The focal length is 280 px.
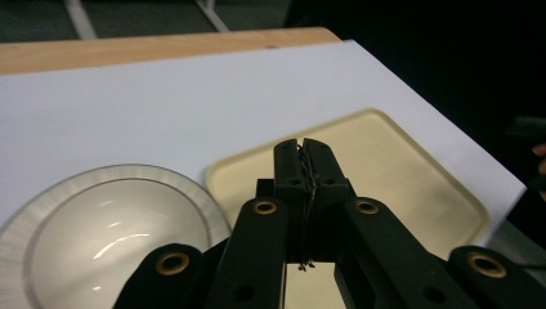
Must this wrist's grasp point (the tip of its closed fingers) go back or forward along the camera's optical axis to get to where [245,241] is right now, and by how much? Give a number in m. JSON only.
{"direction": "back", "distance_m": 0.052}

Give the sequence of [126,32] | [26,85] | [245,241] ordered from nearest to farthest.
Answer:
[245,241], [26,85], [126,32]

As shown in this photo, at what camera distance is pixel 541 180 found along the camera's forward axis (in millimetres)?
280

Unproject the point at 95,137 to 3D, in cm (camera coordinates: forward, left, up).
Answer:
(31.6, 20.1, 1.9)

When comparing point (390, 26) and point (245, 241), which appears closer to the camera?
point (245, 241)

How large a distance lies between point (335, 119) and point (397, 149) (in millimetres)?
125

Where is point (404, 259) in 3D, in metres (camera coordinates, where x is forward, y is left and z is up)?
(0.054, -0.026, -0.021)

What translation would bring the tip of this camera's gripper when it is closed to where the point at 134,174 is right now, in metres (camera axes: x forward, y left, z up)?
(0.161, 0.146, -0.013)

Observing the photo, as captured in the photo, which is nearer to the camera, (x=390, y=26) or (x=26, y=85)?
(x=26, y=85)

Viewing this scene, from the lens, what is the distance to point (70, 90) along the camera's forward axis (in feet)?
1.133

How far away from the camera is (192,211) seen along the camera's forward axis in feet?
0.920

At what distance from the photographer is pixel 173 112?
0.377m

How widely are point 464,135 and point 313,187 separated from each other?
648 mm

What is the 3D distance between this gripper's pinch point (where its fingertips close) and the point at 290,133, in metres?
0.315

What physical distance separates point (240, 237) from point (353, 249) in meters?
0.027

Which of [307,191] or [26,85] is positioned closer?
[307,191]

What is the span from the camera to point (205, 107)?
0.403 meters

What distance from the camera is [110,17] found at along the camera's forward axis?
4.600 ft

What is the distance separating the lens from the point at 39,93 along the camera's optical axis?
1.081ft

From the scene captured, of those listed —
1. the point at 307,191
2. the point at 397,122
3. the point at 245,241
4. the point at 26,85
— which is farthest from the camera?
the point at 397,122

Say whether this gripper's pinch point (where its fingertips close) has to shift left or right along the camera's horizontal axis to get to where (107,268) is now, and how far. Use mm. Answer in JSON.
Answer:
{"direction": "left", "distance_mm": 152}

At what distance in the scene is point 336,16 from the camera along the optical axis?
132.6 centimetres

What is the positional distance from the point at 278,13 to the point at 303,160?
224.3 cm

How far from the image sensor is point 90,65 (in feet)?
1.319

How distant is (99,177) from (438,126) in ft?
1.997

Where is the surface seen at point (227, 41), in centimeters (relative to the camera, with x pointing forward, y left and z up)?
(55.9, 8.9, 22.6)

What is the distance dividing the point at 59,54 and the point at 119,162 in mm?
225
